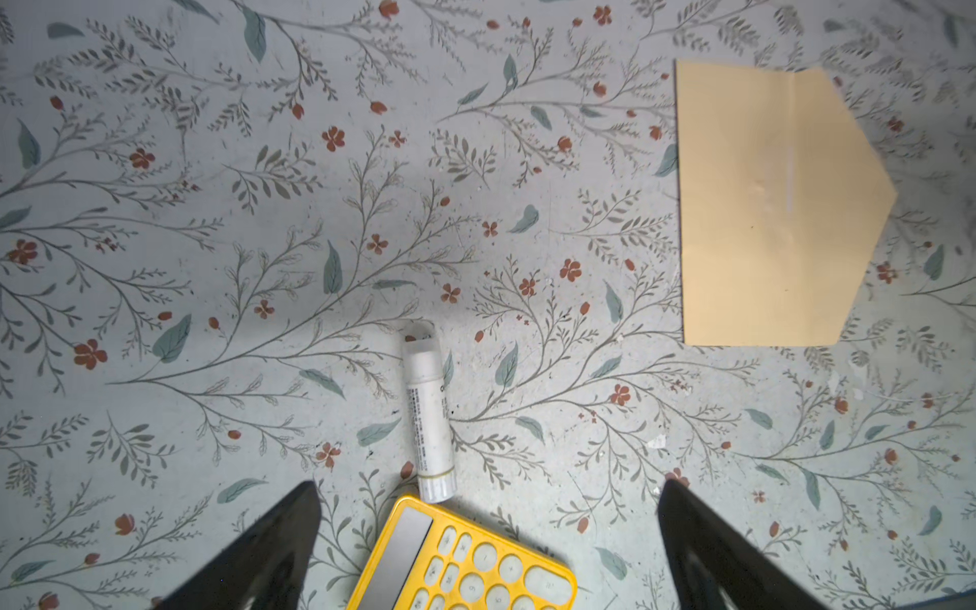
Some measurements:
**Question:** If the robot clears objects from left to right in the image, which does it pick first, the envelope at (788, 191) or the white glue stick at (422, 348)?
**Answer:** the white glue stick

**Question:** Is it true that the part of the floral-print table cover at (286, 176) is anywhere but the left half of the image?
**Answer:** no

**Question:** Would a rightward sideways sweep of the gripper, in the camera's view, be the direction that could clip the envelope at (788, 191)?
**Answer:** yes

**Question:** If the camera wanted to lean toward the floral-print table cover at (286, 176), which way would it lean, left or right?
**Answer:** left

